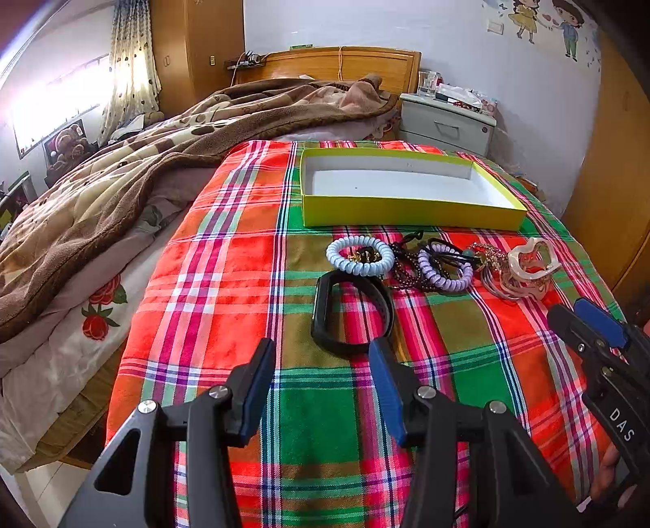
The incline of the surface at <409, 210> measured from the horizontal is 87 degrees.
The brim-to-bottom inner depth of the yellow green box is 30mm.
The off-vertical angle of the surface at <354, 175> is 89 degrees.
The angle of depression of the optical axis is 44 degrees.
